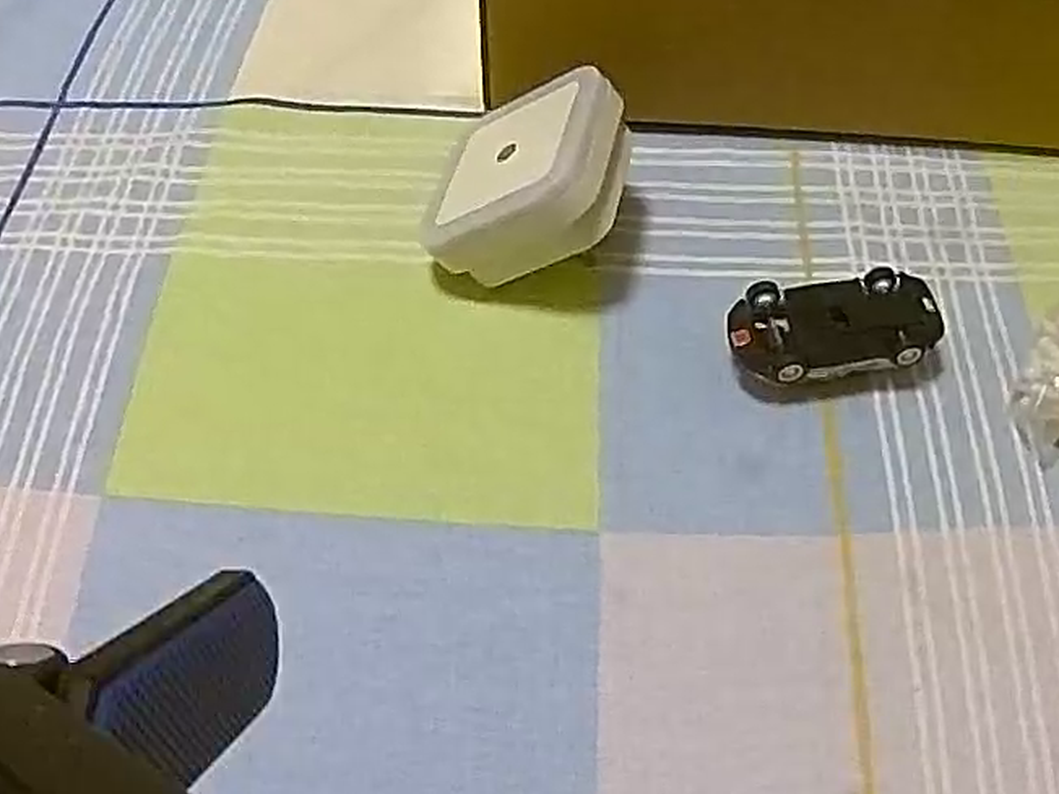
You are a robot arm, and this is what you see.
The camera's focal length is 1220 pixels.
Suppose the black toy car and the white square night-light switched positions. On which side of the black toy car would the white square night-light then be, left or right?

Right

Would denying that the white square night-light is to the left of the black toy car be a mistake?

Yes

